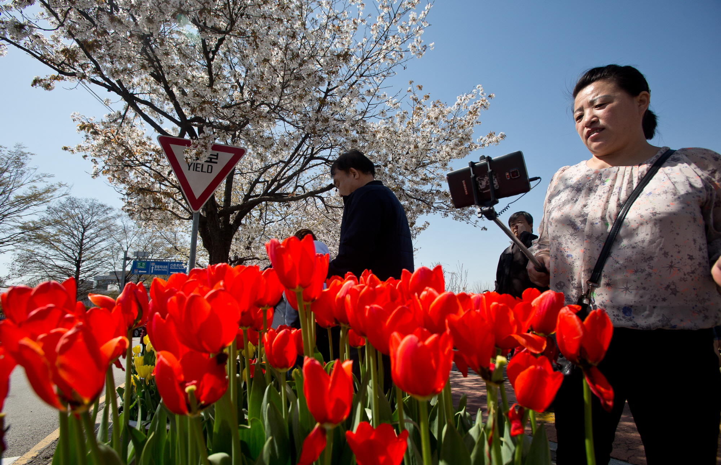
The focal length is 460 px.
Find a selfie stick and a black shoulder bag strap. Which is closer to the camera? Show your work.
Selfie stick: pixel (494, 216), depth ≈ 84.9 cm
Black shoulder bag strap: pixel (615, 232), depth ≈ 95.9 cm
Depths: 84.9 < 95.9
Closer: selfie stick
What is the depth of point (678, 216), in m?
0.908
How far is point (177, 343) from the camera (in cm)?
45.1
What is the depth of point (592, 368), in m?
0.466
